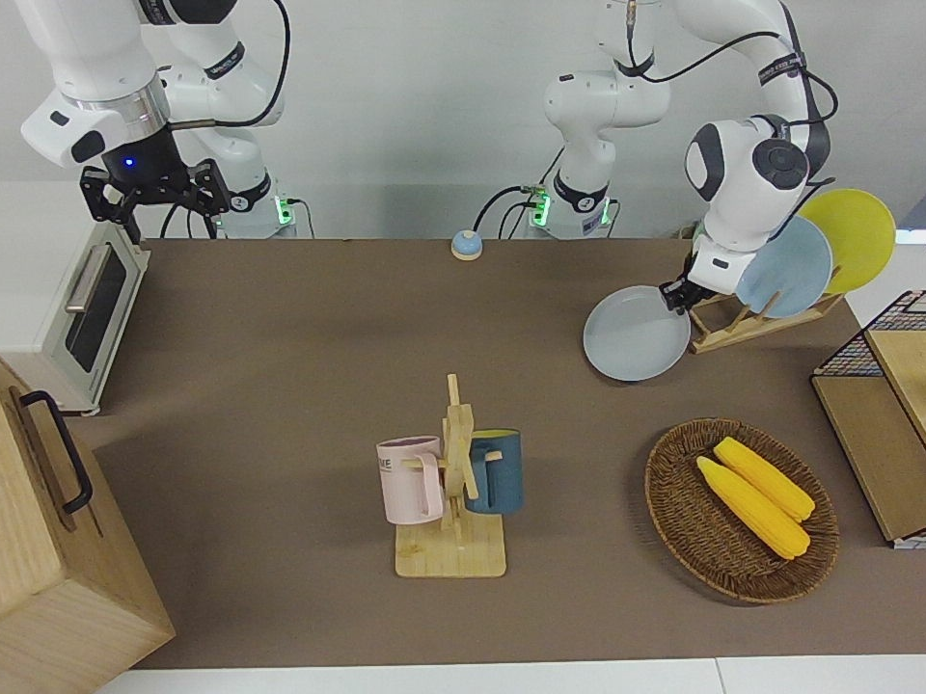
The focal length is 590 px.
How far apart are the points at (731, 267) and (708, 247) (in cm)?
4.2
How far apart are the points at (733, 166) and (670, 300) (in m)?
0.253
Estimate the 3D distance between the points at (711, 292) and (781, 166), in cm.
29.9
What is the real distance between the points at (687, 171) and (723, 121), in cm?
7.7
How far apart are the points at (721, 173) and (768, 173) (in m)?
0.070
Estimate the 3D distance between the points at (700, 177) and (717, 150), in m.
0.041
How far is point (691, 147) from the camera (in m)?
0.843
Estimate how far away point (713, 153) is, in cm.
79.7
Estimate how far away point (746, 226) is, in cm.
78.1
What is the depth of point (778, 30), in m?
0.803
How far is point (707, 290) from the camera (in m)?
0.968
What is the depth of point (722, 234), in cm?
81.8
